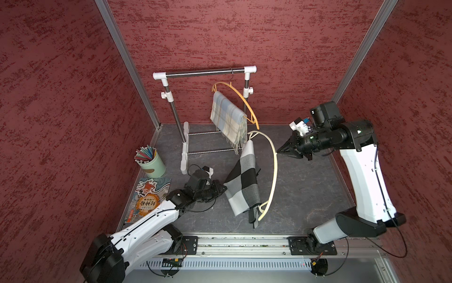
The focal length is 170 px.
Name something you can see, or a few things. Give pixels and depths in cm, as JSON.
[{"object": "blue plaid fringed scarf", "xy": [227, 118], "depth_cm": 92.0}, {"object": "white and steel clothes rack", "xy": [183, 130], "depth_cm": 115.3}]
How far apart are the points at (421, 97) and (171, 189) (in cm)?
113.3
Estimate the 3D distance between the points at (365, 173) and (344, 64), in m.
0.782
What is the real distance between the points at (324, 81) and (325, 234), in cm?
81.8
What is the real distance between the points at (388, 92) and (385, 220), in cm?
61.4
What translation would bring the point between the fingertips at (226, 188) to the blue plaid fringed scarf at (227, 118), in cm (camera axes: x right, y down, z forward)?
0.1, -34.6, 12.4
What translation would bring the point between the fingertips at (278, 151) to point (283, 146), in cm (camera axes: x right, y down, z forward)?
1.3, -2.0, -2.0
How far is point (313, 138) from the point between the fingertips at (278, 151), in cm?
14.4
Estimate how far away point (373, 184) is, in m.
0.394
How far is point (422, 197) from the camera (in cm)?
60.1
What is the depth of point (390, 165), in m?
0.721
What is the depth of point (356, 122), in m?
0.412
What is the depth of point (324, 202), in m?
0.883
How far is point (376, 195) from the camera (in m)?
0.393
